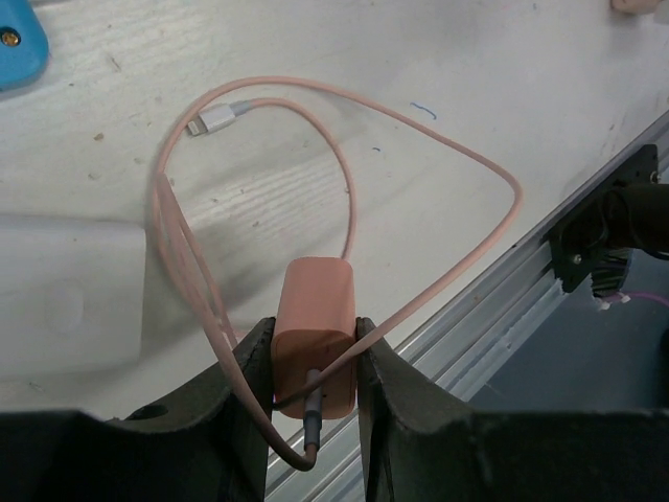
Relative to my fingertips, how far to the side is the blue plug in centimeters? left 9.4
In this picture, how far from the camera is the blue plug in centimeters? 13.1
